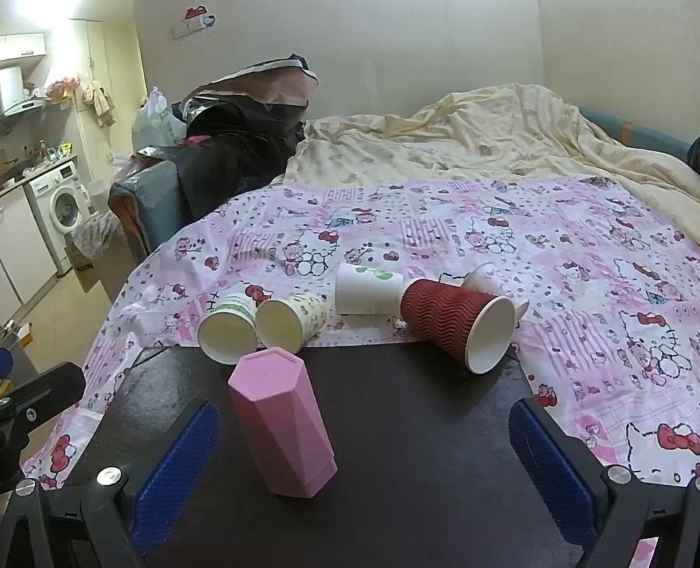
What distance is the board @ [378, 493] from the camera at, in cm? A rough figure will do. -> 25 centimeters
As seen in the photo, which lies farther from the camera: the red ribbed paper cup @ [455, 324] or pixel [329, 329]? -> pixel [329, 329]
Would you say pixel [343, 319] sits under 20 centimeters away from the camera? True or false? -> false
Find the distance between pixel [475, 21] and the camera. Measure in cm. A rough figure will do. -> 129 centimeters
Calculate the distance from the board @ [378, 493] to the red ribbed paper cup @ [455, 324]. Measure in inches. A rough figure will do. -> 7 inches
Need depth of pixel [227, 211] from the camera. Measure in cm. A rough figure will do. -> 69 centimeters
